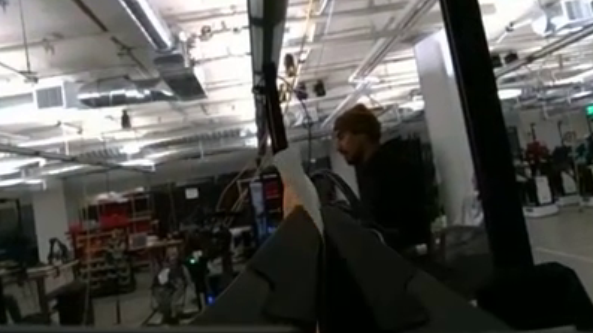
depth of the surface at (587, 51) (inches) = 208.5
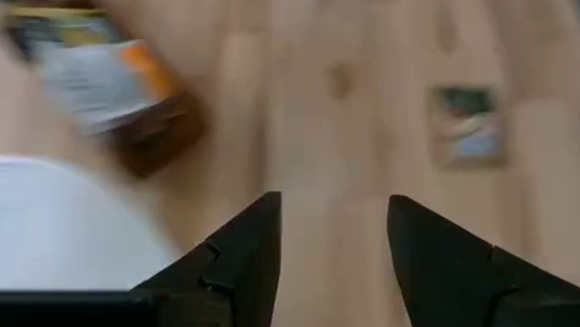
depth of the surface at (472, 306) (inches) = 2.5
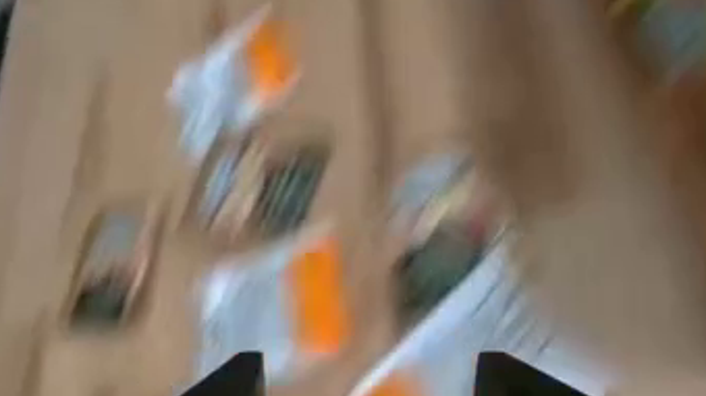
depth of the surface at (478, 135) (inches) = 11.9
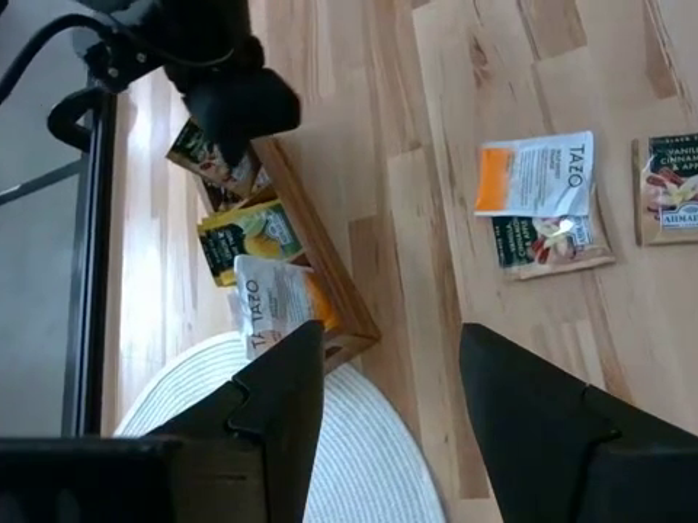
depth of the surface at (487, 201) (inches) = 14.3
